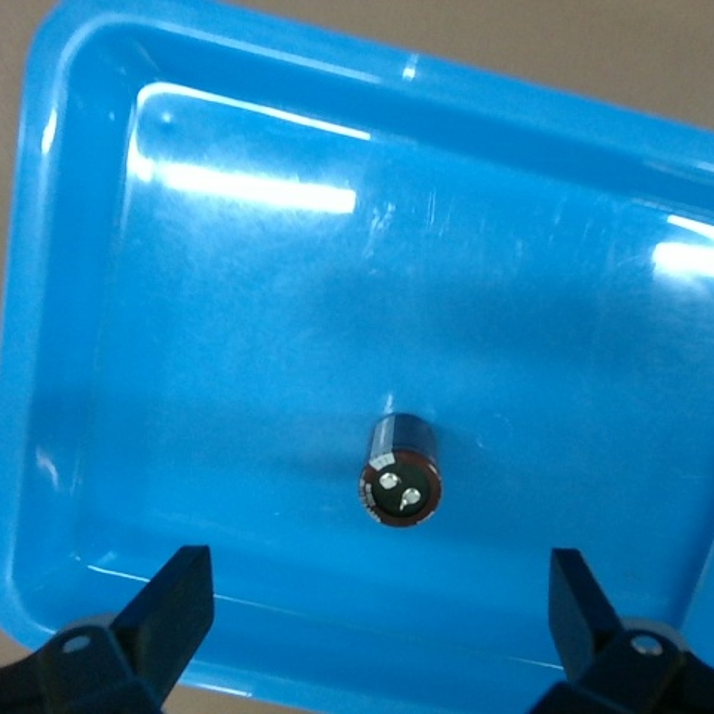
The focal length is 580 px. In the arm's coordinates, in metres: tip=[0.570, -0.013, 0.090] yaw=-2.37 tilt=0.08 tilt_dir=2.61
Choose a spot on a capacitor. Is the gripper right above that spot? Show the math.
Capacitor: at (402, 473)
Going straight down, the gripper lands at: (385, 513)
Offset right in the picture ≈ 0.006 m
Offset up in the picture ≈ 0.016 m
Picture right, in the arm's axes = (cos(yaw), sin(yaw)) = (cos(-2.37), sin(-2.37)) = (-0.717, -0.697)
Picture up, in the arm's axes = (-sin(yaw), cos(yaw)) = (0.697, -0.717)
Move = offset right * picture right + offset up * picture up = 0.006 * (-0.717, -0.697) + 0.016 * (0.697, -0.717) = (0.007, -0.016) m
New position = tip + move = (0.570, -0.013) + (0.007, -0.016) = (0.577, -0.029) m
Distance to move = sqrt(0.007^2 + (-0.016)^2) = 0.017 m
Lined up (within 0.02 m)? 0.017 < 0.02, so yes
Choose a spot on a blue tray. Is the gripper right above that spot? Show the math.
Blue tray: at (70, 298)
Going straight down, the gripper lands at: (385, 513)
Offset right in the picture ≈ -0.121 m
Offset up in the picture ≈ 0.080 m
Picture right, in the arm's axes = (cos(yaw), sin(yaw)) = (cos(-2.37), sin(-2.37)) = (-0.717, -0.697)
Picture up, in the arm's axes = (-sin(yaw), cos(yaw)) = (0.697, -0.717)
Move = offset right * picture right + offset up * picture up = -0.121 * (-0.717, -0.697) + 0.080 * (0.697, -0.717) = (0.143, 0.027) m
New position = tip + move = (0.570, -0.013) + (0.143, 0.027) = (0.713, 0.014) m
Distance to move = sqrt(0.143^2 + 0.027^2) = 0.146 m
Lined up (within 0.02 m)? 0.146 >= 0.02, so no
